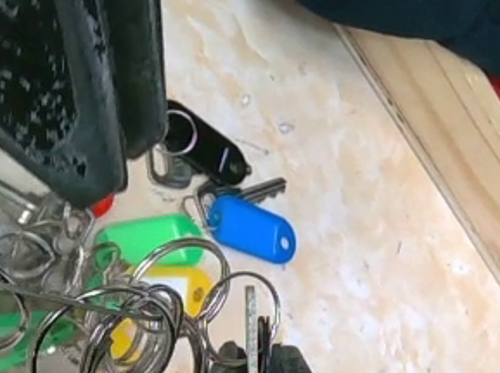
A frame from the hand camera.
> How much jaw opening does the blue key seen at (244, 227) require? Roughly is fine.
Just about 2 centimeters.
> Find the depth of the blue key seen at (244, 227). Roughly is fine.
About 29 centimeters.
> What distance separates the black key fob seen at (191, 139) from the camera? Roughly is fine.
It's about 27 centimeters away.
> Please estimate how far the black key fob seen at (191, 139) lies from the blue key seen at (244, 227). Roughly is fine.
About 4 centimeters, straight-line.
